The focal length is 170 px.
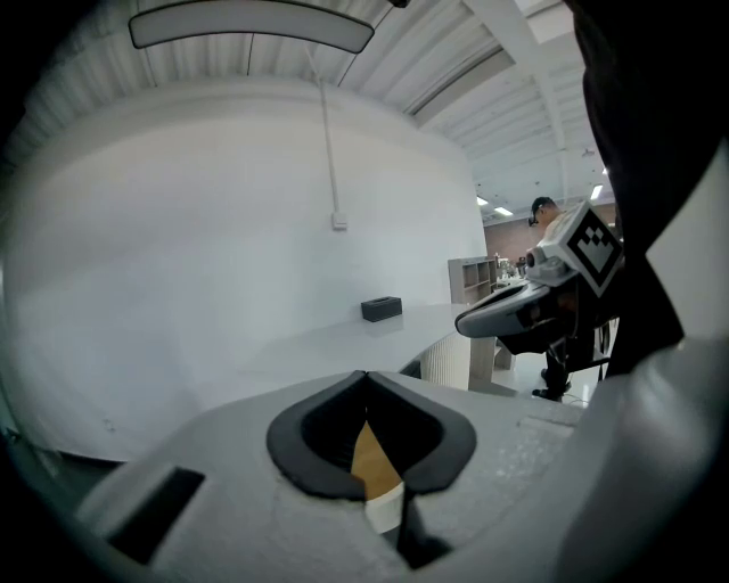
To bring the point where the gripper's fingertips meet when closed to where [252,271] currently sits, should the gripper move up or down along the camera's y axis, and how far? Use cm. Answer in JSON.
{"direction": "up", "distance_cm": 14.4}

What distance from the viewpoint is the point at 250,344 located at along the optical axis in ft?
2.460

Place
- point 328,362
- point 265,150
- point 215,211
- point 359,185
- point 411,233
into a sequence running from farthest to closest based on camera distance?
point 411,233
point 359,185
point 265,150
point 215,211
point 328,362

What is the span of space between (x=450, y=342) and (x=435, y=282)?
700 millimetres

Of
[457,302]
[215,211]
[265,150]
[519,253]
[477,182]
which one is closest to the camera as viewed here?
[215,211]

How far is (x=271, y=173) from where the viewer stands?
770 mm

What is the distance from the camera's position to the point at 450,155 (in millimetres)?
1596

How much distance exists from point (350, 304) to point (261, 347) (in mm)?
546

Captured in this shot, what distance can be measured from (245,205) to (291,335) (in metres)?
0.719

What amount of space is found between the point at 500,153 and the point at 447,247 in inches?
83.12

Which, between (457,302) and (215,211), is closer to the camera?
(215,211)

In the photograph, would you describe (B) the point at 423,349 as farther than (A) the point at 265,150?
No

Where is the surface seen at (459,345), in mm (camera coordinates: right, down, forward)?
(499, 295, 816)

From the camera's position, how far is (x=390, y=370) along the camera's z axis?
1.503ft

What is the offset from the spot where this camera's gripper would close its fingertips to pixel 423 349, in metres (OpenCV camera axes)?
(0.190, 0.149, 0.442)

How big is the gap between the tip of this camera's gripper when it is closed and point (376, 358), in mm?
466

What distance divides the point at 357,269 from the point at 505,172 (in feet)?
11.634

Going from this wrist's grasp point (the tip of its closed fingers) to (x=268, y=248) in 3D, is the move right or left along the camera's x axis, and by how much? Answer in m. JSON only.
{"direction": "left", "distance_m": 0.498}

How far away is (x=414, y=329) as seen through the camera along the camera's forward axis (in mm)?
744

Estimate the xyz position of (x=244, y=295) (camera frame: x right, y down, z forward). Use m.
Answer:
(-0.590, 0.027, 0.740)

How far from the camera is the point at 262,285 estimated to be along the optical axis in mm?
783

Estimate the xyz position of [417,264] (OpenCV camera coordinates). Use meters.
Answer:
(0.406, -0.196, 1.292)

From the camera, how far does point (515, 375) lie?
1.436 meters

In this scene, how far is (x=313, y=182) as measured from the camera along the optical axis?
0.889 meters

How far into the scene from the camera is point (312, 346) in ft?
2.291

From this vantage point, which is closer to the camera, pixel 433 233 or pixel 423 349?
pixel 423 349

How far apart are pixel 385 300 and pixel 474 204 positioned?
1861 millimetres
